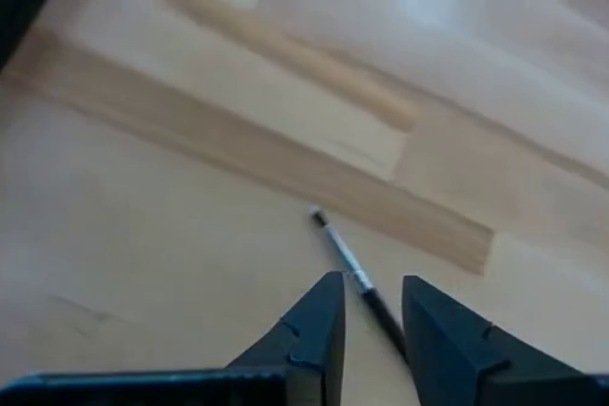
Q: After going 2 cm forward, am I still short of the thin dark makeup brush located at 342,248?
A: Yes.
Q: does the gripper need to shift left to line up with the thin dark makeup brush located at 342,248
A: Yes.
